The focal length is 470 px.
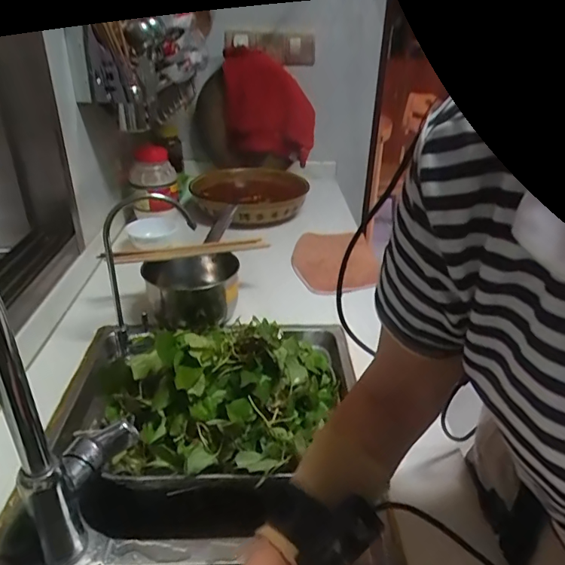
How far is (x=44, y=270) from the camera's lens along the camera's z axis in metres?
0.78

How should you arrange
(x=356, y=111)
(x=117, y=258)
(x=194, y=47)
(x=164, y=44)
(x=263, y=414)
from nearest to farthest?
(x=263, y=414)
(x=117, y=258)
(x=164, y=44)
(x=194, y=47)
(x=356, y=111)

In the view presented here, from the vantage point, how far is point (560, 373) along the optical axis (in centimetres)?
24.5

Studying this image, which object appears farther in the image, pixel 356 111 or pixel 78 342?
pixel 356 111

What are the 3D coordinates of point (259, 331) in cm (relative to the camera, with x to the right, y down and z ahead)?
(-3.1, 6.6, 63.4)

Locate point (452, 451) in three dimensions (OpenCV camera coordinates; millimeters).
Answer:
(209, 208, 572)

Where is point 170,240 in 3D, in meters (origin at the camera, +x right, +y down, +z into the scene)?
(-0.251, -0.094, 1.047)

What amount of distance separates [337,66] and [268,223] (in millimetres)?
578

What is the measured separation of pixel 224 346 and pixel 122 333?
0.20 metres

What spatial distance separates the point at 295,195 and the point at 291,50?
1.592 feet

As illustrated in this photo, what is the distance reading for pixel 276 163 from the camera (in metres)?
1.40

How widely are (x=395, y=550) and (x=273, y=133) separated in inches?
46.49

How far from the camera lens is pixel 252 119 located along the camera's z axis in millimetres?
1350

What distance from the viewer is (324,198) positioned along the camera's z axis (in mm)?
1487

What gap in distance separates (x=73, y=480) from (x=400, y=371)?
1.129 feet

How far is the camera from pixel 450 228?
0.877 ft

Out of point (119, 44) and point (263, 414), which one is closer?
point (263, 414)

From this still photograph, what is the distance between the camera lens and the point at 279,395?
2.036 ft

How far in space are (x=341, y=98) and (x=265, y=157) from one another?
309 mm

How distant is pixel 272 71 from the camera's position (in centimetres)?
135.7

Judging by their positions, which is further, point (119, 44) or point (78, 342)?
point (119, 44)

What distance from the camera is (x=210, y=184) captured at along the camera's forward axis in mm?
1276

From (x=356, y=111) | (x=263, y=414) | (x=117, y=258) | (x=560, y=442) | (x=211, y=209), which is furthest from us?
(x=356, y=111)
